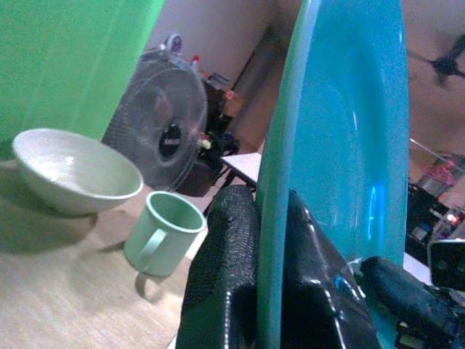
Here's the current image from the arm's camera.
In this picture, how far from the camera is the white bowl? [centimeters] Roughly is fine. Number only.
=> 43
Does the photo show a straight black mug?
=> No
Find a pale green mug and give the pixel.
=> column 160, row 232
